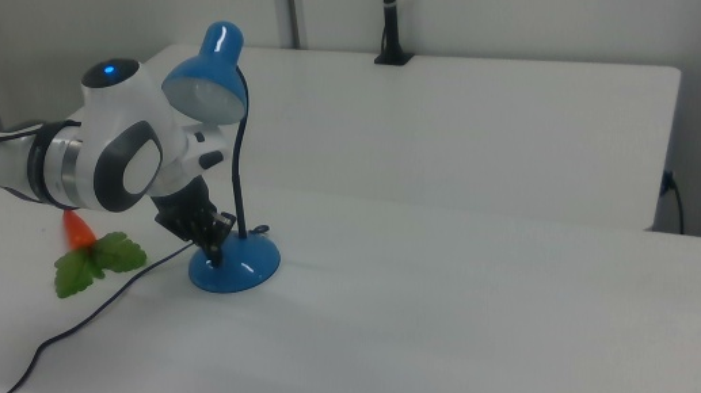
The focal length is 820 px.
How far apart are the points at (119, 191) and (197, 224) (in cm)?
21.0
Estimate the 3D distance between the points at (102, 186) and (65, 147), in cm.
6.7
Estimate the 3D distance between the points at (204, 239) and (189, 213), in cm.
7.1
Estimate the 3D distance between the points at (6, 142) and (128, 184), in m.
0.146
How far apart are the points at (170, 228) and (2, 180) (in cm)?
29.5
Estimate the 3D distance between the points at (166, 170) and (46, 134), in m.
0.149
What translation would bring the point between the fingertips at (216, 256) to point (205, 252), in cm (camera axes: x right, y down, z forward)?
-1.4, -0.7, -1.9
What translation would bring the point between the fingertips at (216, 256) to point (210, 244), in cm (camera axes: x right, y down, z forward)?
-0.3, -1.9, -4.6
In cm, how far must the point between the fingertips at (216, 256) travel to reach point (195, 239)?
5.6
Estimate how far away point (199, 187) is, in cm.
109.4
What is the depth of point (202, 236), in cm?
115.3
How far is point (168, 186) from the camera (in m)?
1.047
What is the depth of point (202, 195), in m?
1.100
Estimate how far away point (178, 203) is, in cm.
108.1
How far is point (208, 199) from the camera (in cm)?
111.4
